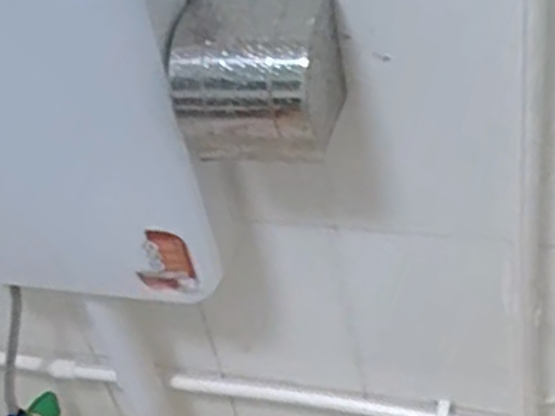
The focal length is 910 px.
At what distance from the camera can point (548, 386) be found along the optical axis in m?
1.09

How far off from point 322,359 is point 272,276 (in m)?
0.17

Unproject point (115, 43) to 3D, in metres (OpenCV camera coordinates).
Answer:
(-0.283, -0.287, 1.570)

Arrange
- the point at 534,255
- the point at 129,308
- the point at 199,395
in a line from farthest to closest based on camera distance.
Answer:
the point at 199,395, the point at 129,308, the point at 534,255

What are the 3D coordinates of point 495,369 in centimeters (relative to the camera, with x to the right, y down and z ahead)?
(35.1, 26.0, 150.4)

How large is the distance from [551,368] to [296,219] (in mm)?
346

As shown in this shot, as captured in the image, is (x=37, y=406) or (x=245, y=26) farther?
(x=37, y=406)

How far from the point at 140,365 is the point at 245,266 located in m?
0.26

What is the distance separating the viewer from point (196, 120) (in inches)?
31.26

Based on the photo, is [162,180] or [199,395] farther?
[162,180]

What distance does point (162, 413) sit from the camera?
4.494ft

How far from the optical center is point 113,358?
4.194 ft

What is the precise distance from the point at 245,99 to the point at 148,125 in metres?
1.04

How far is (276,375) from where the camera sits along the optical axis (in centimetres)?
126.7

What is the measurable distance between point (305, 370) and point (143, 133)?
68.8 centimetres

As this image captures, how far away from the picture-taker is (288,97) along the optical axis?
2.485 feet

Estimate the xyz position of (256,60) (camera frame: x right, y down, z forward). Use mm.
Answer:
(-17, -121, 747)

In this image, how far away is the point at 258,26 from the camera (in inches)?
29.76

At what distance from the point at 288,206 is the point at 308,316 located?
20.3 centimetres

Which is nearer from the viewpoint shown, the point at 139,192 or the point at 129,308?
the point at 129,308

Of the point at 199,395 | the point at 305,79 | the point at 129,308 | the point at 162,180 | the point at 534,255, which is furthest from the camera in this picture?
the point at 162,180

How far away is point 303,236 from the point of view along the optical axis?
1.08 meters

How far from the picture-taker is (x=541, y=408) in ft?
3.64
